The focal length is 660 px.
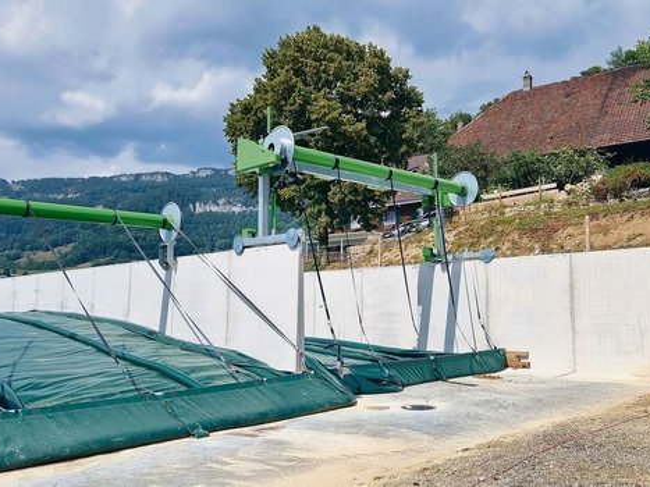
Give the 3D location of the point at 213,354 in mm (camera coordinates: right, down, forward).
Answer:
(-1602, 1598, 9600)

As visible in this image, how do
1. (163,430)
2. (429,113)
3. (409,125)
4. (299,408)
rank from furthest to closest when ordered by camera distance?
1. (429,113)
2. (409,125)
3. (299,408)
4. (163,430)

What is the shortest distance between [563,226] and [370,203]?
860 centimetres

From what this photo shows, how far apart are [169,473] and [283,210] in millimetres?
20139

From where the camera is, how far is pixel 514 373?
37.0 ft

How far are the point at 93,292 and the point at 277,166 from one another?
7.82m

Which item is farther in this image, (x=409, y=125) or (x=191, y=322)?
(x=409, y=125)

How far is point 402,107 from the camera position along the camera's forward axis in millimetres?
24523

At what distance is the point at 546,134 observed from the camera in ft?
91.8

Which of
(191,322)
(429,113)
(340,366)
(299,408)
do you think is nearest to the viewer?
(299,408)

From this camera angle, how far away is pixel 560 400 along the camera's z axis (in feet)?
28.0

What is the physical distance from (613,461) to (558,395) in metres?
4.19

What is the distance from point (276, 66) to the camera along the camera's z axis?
24057mm

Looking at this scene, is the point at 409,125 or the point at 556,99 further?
the point at 556,99

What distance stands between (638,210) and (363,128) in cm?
972

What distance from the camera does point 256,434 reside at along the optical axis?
6.64 m

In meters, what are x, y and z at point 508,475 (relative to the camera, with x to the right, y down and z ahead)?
(1.30, 1.64, 4.58)

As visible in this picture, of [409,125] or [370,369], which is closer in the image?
[370,369]

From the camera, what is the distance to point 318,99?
22.6 m

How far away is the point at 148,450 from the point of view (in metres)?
6.03

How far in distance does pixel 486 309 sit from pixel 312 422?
6.35 metres

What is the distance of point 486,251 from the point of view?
41.5 ft

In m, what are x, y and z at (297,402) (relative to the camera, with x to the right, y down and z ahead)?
(-0.32, 1.86, 7.68)
